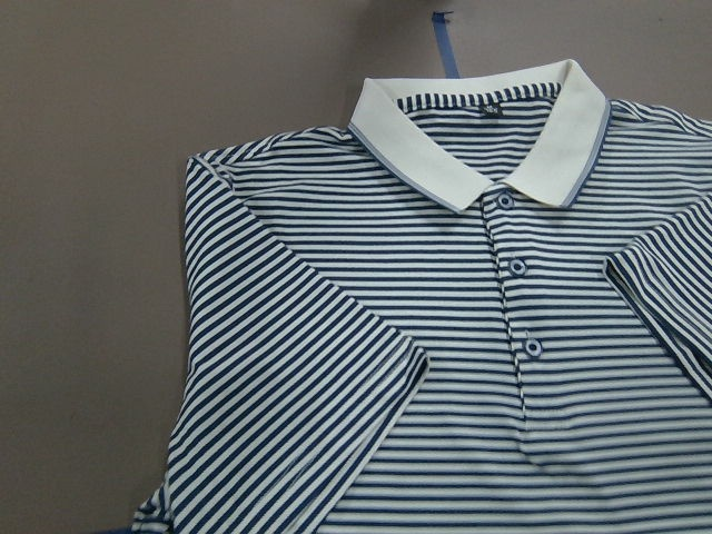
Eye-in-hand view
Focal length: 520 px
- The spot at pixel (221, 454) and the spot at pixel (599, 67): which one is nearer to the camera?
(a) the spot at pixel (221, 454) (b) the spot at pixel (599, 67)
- a
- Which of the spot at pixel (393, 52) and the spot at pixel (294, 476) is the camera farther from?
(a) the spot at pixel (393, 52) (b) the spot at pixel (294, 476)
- a
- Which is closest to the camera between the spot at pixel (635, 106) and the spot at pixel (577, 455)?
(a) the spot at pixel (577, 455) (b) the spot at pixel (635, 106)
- a
